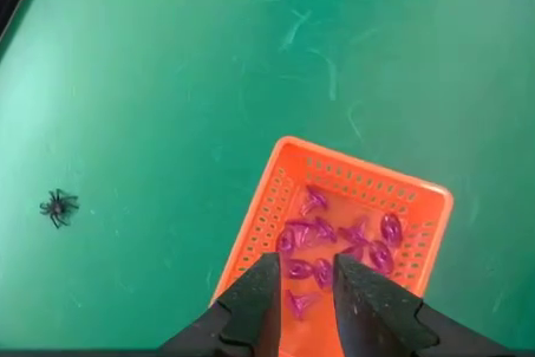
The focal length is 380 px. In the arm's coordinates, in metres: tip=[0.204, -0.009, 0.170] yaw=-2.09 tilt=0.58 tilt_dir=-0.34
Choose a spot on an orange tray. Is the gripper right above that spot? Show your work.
Orange tray: at (272, 199)
Where the gripper would land: (314, 280)
Error right in the image ~ -0.027 m
Error up in the image ~ 0.053 m
Image right, in the arm's axes = (cos(yaw), sin(yaw)) = (cos(-2.09), sin(-2.09)) = (-0.496, -0.868)
Image up, in the arm's axes = (-sin(yaw), cos(yaw)) = (0.868, -0.496)
Move = error right * image right + error up * image up = -0.027 * (-0.496, -0.868) + 0.053 * (0.868, -0.496) = (0.059, -0.003) m
New position = tip + move = (0.204, -0.009) + (0.059, -0.003) = (0.263, -0.012) m
Distance to move = sqrt(0.059**2 + (-0.003)**2) = 0.059 m
Lined up (within 0.02 m)? 0.059 >= 0.02, so no
